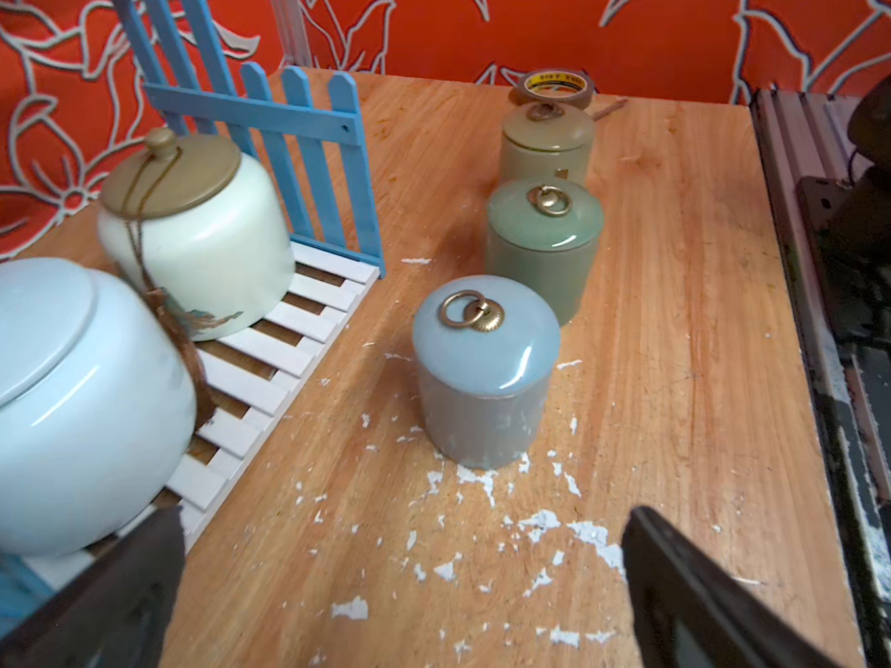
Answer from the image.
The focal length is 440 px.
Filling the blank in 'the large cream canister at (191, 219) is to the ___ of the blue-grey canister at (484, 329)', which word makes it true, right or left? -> Left
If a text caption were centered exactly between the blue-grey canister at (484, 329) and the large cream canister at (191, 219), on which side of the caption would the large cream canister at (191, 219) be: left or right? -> Left
